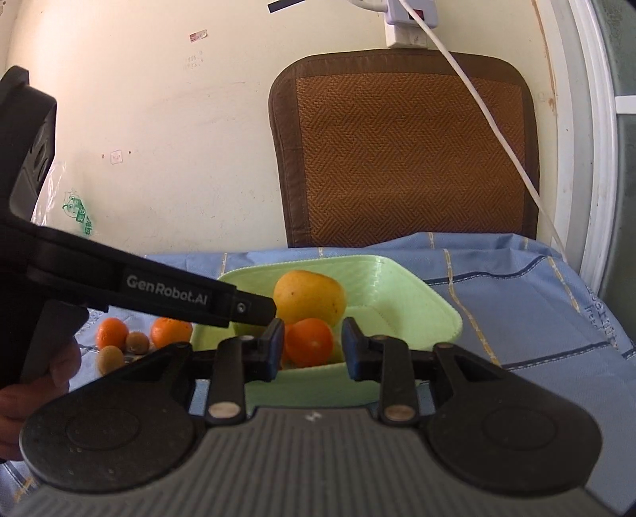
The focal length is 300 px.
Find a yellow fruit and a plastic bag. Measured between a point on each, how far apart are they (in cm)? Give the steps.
Yellow fruit: pixel (303, 295), depth: about 23.1 cm
Plastic bag: pixel (60, 208), depth: about 43.9 cm
Difference in the image plane: about 52.5 cm
Depth difference = 43.9 - 23.1 = 20.8 cm
Straight-line distance = sqrt(difference in the image plane^2 + depth difference^2) = sqrt(52.5^2 + 20.8^2) = 56.5 cm
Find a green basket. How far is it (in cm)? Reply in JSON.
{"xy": [387, 300], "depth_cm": 27.7}
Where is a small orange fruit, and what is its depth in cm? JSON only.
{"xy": [111, 331], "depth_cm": 22.5}
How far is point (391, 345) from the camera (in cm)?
9.5
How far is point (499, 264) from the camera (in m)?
0.334
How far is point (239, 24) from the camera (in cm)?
33.8
